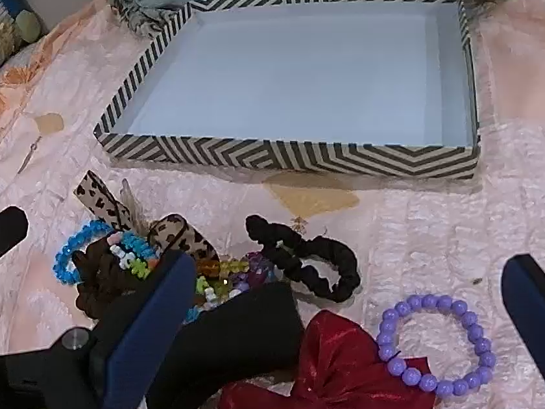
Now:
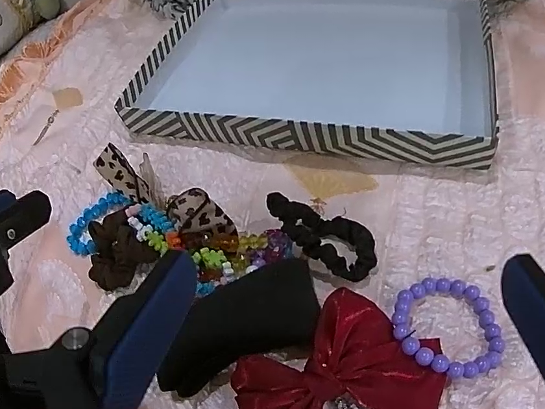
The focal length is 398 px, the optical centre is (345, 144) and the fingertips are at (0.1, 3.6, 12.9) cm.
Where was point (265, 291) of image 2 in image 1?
[249, 314]
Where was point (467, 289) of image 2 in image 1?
[454, 304]
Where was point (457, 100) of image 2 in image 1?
[438, 107]
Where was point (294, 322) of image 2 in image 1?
[280, 346]
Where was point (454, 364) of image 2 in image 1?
[443, 382]
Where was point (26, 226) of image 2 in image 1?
[4, 243]
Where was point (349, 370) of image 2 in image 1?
[335, 393]
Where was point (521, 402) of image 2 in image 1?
out of view
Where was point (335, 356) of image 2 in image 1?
[320, 380]
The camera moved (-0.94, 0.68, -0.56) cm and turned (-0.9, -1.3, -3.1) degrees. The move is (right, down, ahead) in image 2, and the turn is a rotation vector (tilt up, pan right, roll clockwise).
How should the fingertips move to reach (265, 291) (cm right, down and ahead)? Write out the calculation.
In image 1: (249, 314)
Lens distortion: too large to triangulate
Depth by eye ≈ 20.7 cm
Right of the camera ≈ -4.4 cm
Down from the camera ≈ 8.2 cm
From the fingertips = (right, down, depth) − fingertips = (-4.4, 8.2, 20.7) − (0.1, 3.6, 12.9) = (-4.5, 4.6, 7.8) cm
Between the fingers? no
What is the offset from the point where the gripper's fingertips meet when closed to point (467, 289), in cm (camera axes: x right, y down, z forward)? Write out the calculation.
In image 1: (454, 304)
Lens distortion: too large to triangulate
Depth by eye ≈ 21.5 cm
Right of the camera ≈ 7.2 cm
Down from the camera ≈ 8.6 cm
From the fingertips = (right, down, depth) − fingertips = (7.2, 8.6, 21.5) − (0.1, 3.6, 12.9) = (7.1, 5.0, 8.6) cm
Between the fingers? no
